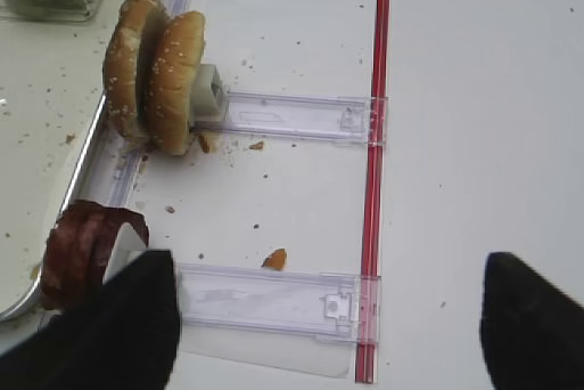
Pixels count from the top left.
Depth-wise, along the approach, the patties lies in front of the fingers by fourteen centimetres.
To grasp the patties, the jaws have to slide left.
